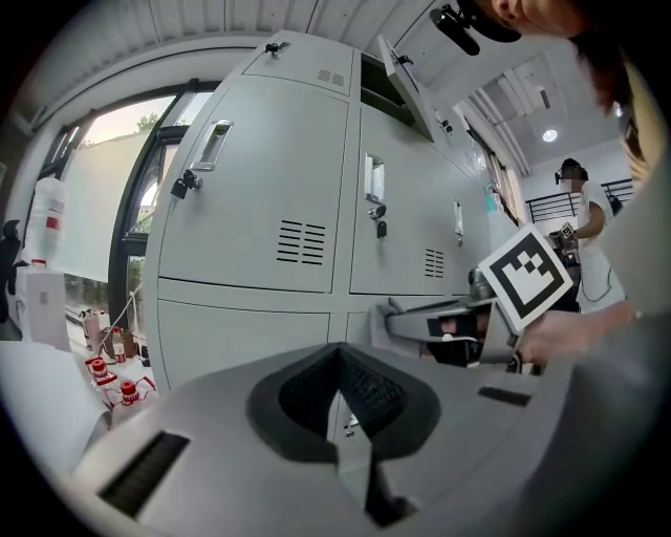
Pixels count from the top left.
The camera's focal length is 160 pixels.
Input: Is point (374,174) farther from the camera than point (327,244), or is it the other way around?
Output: Point (374,174).
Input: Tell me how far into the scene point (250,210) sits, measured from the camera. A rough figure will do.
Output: About 201 millimetres.
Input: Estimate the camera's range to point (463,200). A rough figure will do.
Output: About 399 millimetres.
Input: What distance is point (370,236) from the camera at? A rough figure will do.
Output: About 267 millimetres.
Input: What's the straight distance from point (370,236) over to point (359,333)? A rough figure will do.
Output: About 166 millimetres.
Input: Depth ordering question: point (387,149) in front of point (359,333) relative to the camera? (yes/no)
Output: No.
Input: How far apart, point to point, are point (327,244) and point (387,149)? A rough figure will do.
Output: About 264 millimetres.
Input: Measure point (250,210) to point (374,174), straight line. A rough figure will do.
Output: About 233 millimetres.
